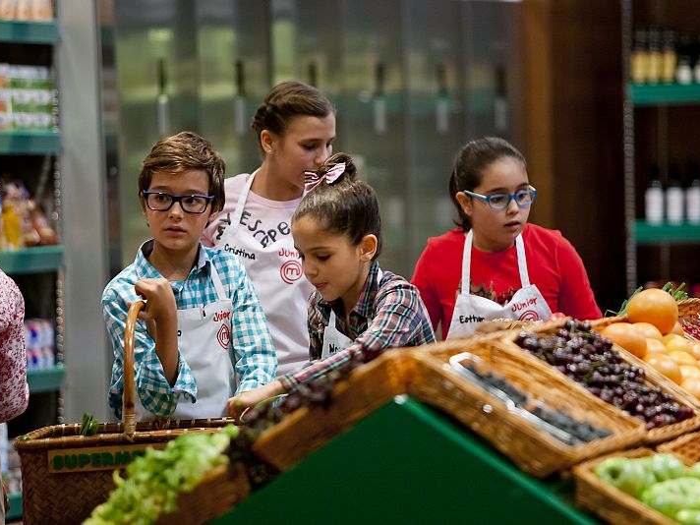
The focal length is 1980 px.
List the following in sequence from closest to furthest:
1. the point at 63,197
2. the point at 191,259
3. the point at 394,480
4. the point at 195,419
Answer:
the point at 394,480
the point at 195,419
the point at 191,259
the point at 63,197

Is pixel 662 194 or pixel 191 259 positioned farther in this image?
pixel 662 194

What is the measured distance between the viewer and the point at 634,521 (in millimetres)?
3105

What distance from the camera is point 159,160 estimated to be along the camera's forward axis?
5.17 metres

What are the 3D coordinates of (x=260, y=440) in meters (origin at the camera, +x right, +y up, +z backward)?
(-0.16, -0.31, -3.45)

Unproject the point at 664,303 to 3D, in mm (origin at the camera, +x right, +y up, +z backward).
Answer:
(795, -103, -5023)

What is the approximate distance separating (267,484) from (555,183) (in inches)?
356

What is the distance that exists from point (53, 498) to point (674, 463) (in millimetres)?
1361

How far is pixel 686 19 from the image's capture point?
1225cm

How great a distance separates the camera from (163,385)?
475cm

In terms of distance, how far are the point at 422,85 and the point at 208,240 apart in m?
5.96

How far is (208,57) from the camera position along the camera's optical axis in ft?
34.8

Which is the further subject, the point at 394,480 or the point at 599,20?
the point at 599,20

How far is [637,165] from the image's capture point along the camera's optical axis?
12.4m

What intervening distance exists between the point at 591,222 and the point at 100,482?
28.7ft

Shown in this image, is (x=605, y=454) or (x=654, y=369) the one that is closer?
(x=605, y=454)

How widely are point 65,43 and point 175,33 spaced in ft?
3.86

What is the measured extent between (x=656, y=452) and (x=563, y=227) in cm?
869

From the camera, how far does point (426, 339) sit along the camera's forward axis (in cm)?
473

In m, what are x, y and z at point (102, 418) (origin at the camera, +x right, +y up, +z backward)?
(-1.20, -0.75, -9.57)

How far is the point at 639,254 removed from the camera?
12592 millimetres

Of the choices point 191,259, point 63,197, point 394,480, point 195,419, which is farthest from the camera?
point 63,197

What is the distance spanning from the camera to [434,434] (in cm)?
322
